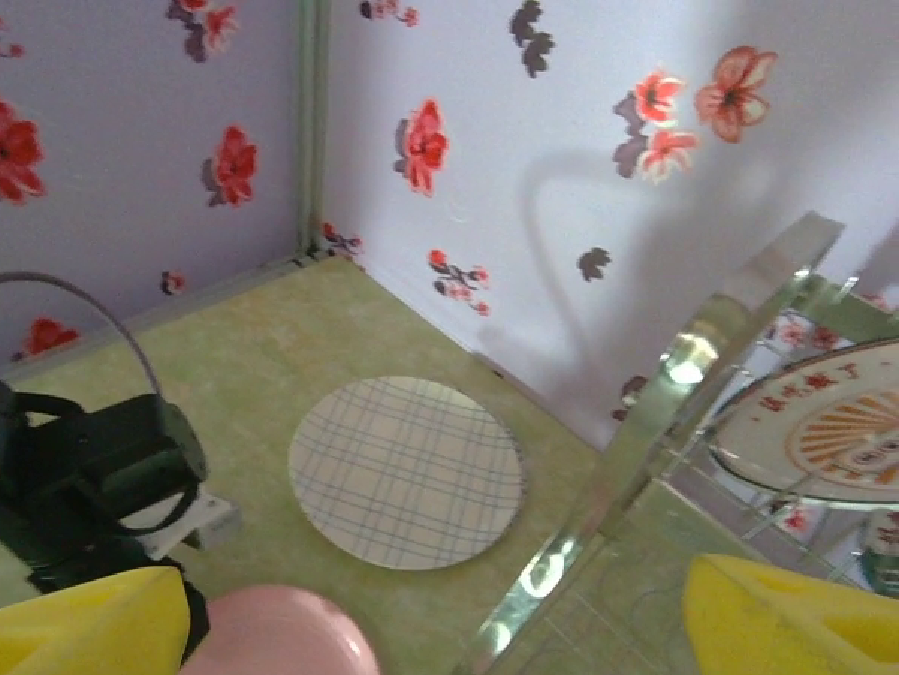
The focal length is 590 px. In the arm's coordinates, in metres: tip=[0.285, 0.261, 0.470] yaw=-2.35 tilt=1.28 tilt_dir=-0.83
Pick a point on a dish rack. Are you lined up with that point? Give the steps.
Dish rack: pixel (645, 433)
Where the gripper would land, going straight down: below the picture
Offset right in the picture ≈ 0.123 m
Offset up in the picture ≈ 0.142 m
Picture right, in the arm's axes = (cos(yaw), sin(yaw)) = (cos(-2.35), sin(-2.35)) = (-0.703, -0.711)
Picture up, in the arm's axes = (-sin(yaw), cos(yaw)) = (0.711, -0.703)
Move = offset right · picture right + offset up · picture up = 0.123 · (-0.703, -0.711) + 0.142 · (0.711, -0.703) = (0.014, -0.187) m
New position = tip + move = (0.285, 0.261) + (0.014, -0.187) = (0.299, 0.074) m
Distance to move = √(0.014² + (-0.187)²) = 0.188 m
Lined up (within 0.02 m)? 0.188 ≥ 0.02, so no
